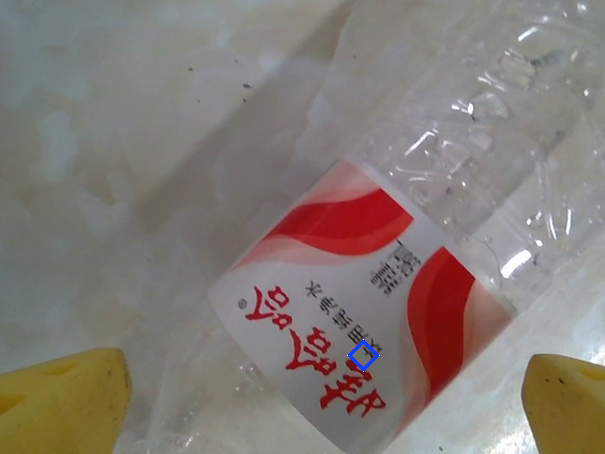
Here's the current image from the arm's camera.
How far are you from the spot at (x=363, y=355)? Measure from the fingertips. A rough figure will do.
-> 1 centimetre
